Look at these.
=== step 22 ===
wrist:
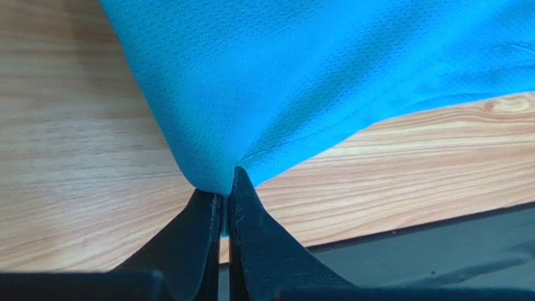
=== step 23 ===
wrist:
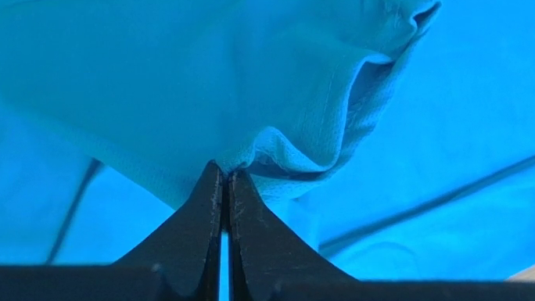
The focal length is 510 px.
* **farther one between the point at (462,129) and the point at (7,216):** The point at (462,129)
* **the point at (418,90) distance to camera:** 34.3 centimeters
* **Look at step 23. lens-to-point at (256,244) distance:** 8.8 centimeters
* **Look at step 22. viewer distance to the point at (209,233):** 9.3 centimeters
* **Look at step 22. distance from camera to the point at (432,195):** 24.5 centimeters
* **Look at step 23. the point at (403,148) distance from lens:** 35.4 centimeters
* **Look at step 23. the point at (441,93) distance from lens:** 35.4 centimeters
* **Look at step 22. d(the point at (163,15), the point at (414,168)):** 14.4 centimeters
